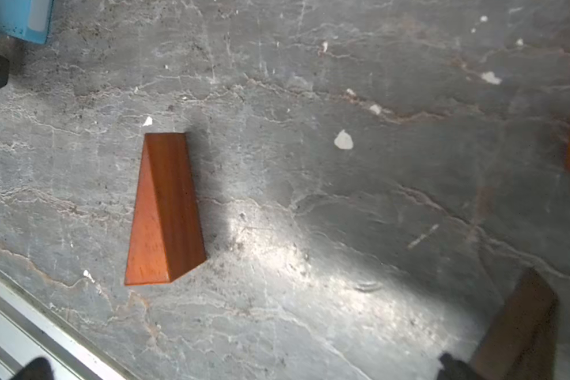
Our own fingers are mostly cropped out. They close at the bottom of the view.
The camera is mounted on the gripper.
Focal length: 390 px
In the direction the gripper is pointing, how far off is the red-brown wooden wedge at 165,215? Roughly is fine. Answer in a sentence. Projected onto the approach axis, the distance from the fingertips to the red-brown wooden wedge at 165,215 comes to 7 cm.
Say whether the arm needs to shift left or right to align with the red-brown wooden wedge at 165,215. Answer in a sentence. Aligning the TCP with the red-brown wooden wedge at 165,215 requires a shift to the left.
